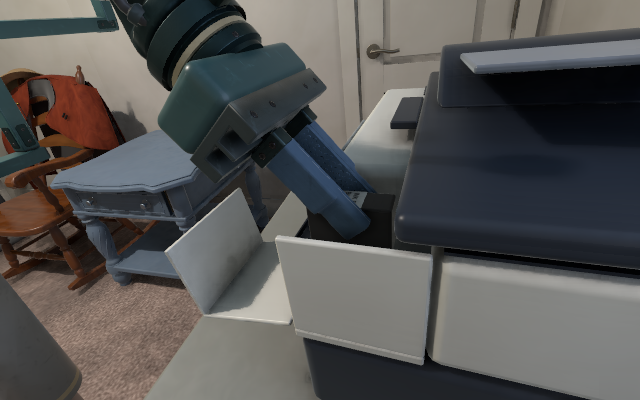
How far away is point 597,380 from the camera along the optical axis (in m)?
0.159

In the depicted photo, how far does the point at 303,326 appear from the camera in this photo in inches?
8.67

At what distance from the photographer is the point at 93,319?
4.652ft

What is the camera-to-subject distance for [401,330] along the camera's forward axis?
0.189 m

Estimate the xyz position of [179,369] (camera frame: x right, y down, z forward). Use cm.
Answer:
(-14.5, 17.5, 32.1)

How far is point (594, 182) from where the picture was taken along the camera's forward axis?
157mm

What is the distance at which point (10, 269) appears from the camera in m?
1.706

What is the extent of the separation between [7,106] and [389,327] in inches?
31.24

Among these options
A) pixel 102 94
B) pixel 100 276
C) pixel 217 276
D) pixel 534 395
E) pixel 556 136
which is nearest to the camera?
pixel 534 395

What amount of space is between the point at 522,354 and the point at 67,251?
1.922 metres

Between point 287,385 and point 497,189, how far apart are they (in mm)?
256

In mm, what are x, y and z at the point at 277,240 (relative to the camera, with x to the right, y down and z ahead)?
(-25, 24, 185)

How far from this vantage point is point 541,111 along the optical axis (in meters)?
0.263

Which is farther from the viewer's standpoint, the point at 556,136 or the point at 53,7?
the point at 53,7

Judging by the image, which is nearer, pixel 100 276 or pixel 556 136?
pixel 556 136

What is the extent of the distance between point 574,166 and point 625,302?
7.6 cm

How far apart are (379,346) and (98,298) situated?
179.2 centimetres

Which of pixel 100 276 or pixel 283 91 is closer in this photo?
pixel 283 91

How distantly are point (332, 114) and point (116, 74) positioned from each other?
129.6 centimetres

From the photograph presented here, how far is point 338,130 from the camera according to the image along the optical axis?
5.310 feet

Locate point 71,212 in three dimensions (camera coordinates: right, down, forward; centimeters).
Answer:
(-120.8, 6.1, 151.1)

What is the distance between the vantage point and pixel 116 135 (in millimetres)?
1738

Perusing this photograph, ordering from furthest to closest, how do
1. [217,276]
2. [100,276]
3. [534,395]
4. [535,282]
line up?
[100,276] → [217,276] → [534,395] → [535,282]
